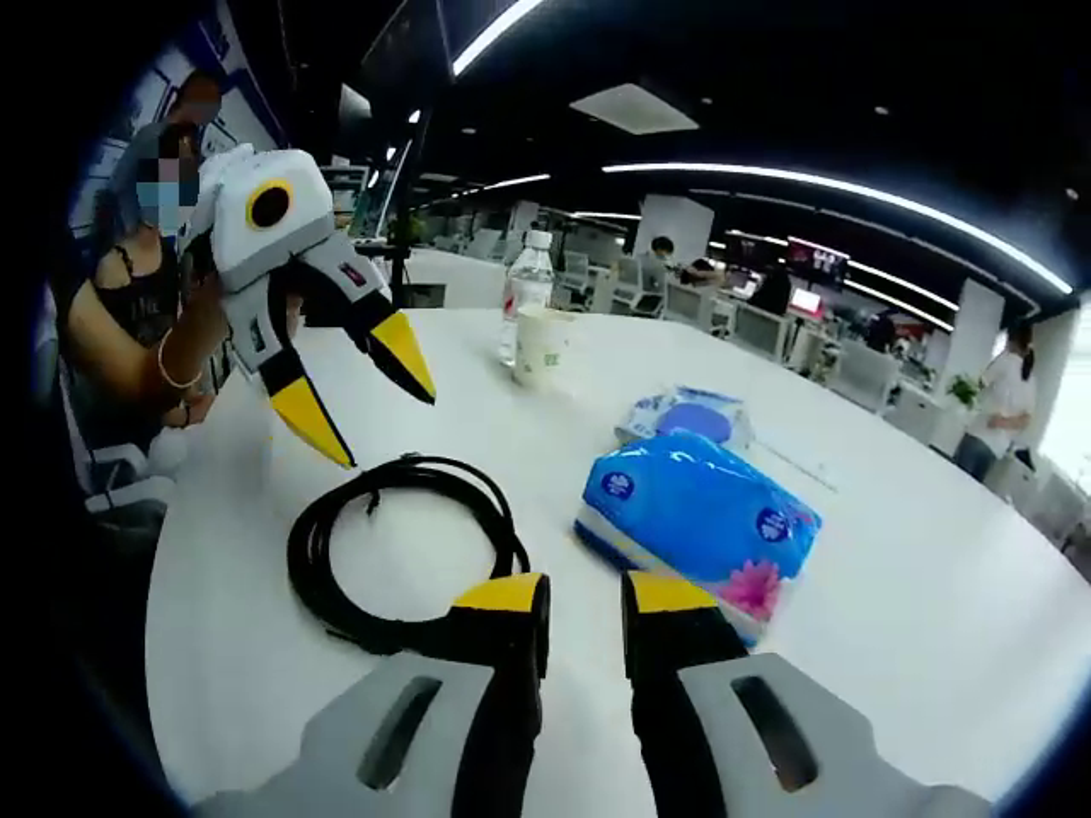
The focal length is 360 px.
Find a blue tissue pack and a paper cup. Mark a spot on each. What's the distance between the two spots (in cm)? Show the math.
Blue tissue pack: at (675, 506), depth ≈ 18.8 cm
Paper cup: at (542, 331), depth ≈ 38.3 cm
Gap in the image plane ≈ 16.8 cm
Depth gap = 38.3 - 18.8 = 19.5 cm
Distance = sqrt(gap in the image plane^2 + depth gap^2) = sqrt(16.8^2 + 19.5^2) = 25.7 cm
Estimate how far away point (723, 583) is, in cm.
16.6
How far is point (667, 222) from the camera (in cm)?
468.2
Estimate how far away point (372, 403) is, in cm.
31.5
